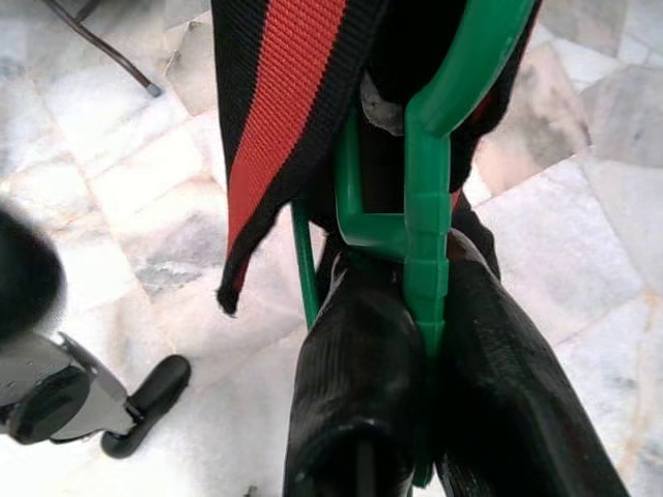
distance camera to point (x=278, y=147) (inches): 3.2
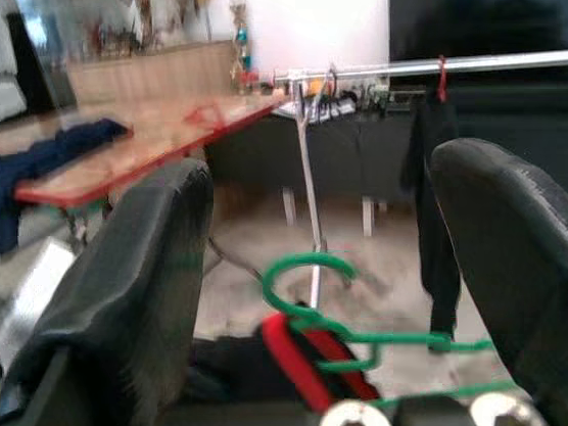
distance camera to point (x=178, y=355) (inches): 2.9
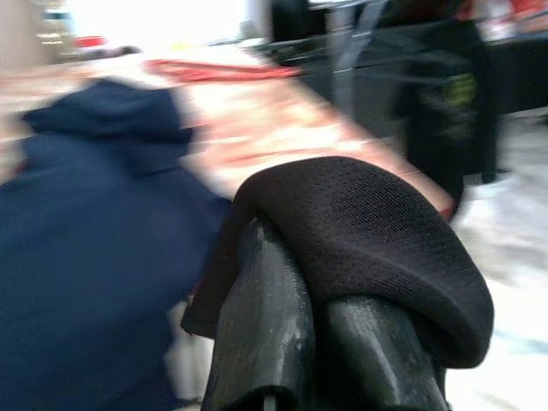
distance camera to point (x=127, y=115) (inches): 10.4
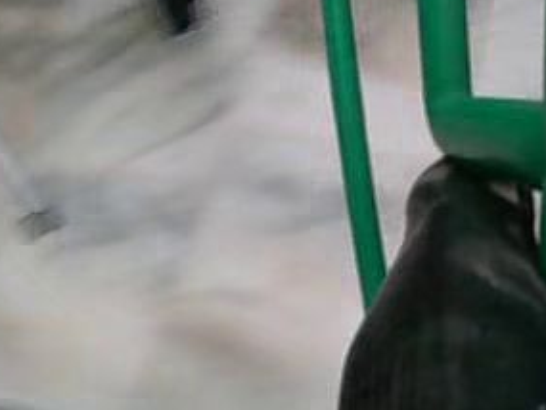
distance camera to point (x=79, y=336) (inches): 34.3
